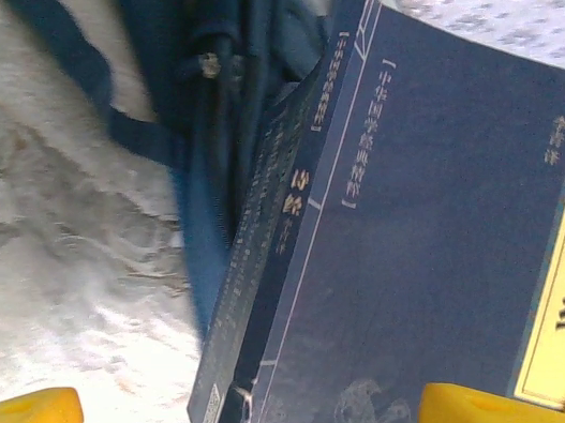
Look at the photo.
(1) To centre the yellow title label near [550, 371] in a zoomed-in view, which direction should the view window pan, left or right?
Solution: right
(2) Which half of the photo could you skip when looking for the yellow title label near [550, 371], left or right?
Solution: left
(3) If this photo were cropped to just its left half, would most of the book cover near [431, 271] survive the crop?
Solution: no
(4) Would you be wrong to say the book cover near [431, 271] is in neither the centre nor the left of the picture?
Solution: no
